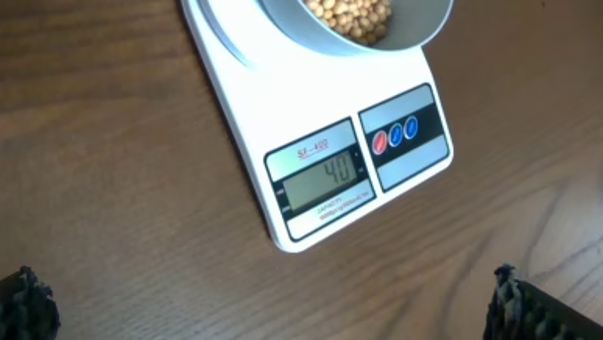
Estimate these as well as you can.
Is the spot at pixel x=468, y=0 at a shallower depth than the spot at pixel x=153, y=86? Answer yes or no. No
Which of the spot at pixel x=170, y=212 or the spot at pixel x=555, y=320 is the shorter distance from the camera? spot at pixel x=555, y=320
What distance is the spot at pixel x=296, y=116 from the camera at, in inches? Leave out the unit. 11.9
